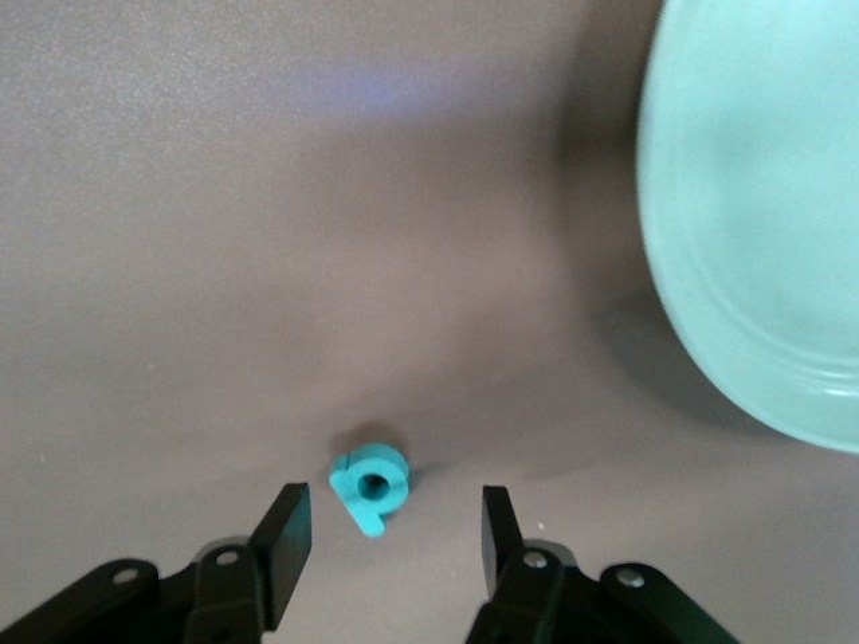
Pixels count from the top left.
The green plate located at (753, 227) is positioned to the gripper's right.
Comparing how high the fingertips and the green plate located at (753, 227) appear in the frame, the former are lower.
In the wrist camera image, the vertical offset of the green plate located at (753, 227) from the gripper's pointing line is 3.5 inches up.
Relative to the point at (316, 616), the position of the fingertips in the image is higher.
